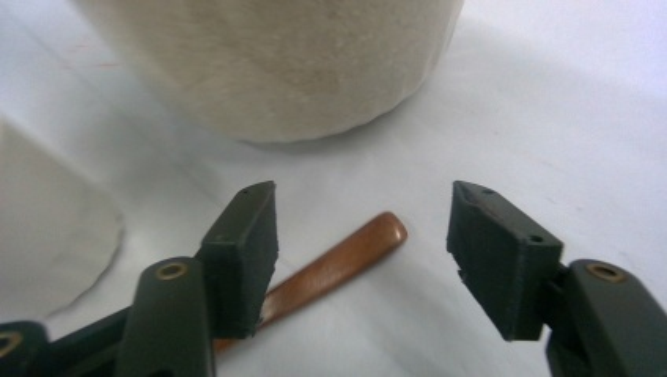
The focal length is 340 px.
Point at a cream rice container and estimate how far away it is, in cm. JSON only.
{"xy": [276, 63], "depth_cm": 11.1}
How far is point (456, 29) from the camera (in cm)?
20.6
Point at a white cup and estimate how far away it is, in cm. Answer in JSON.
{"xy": [47, 228], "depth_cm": 11.7}
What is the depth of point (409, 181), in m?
0.158
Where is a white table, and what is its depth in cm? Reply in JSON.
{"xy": [567, 101], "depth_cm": 17.1}
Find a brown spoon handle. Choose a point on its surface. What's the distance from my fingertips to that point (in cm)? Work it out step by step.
Where the fingertips would meet: pixel (360, 208), depth ≈ 11.2 cm
Brown spoon handle: pixel (339, 263), depth ≈ 13.7 cm
Ahead = object depth - fingertip depth = 13.7 - 11.2 = 2.5 cm
Right of the fingertips ≈ -0.6 cm
Down from the fingertips ≈ 2.3 cm
Total distance = √(ahead² + right² + down²) = √(2.5² + (-0.6)² + 2.3²) = 3.4 cm
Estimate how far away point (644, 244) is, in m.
0.133
